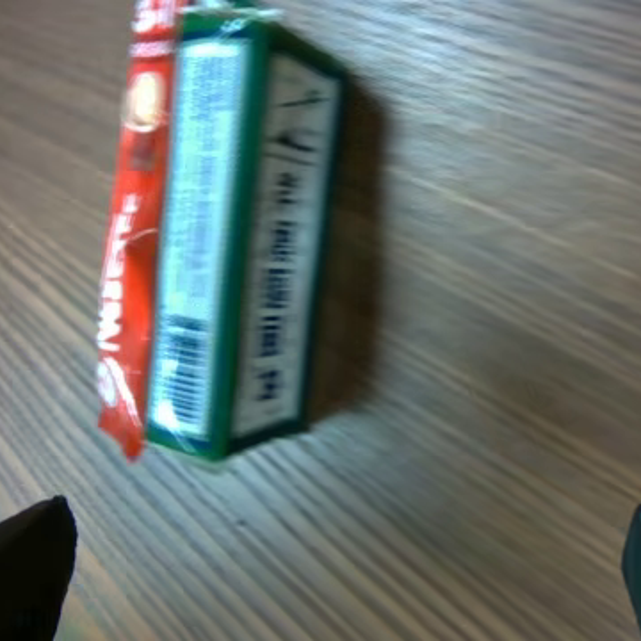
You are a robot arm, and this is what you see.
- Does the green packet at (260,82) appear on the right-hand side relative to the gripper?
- no
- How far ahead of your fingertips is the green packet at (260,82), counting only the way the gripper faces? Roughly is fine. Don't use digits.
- two inches
